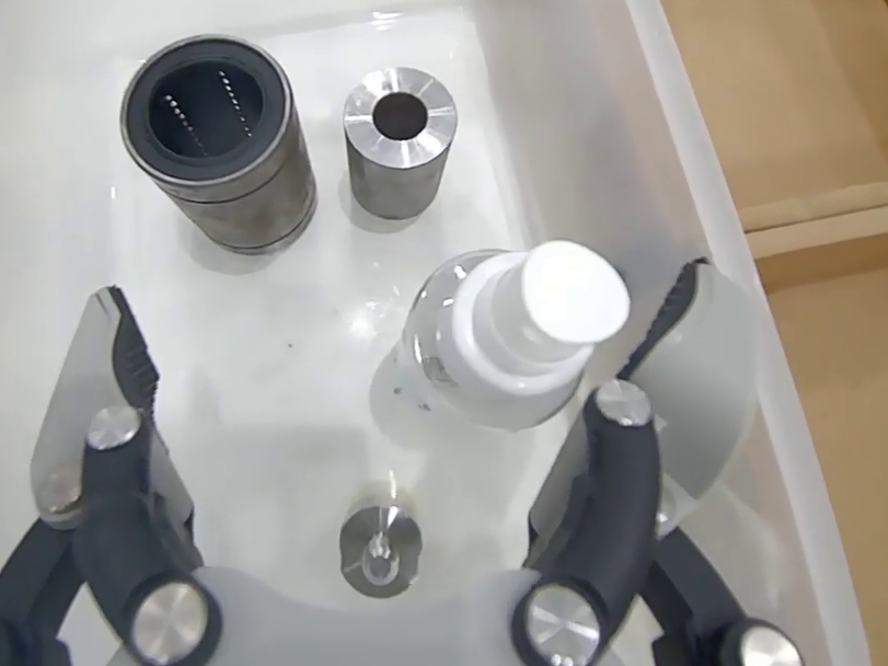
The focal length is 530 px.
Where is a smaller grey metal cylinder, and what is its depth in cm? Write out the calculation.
Location: (402, 157)
Endpoints: (344, 127), (447, 157)
Apparent size = sqrt((447 - 344)^2 + (157 - 127)^2) = 107 px
Actual size: about 3.5 cm
Distance from the camera = focal length * actual size / apparent size = 530 * 3.5 / 107 = 17.3 cm
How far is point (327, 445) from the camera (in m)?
0.196
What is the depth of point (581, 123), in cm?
16.7
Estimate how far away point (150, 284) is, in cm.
21.2
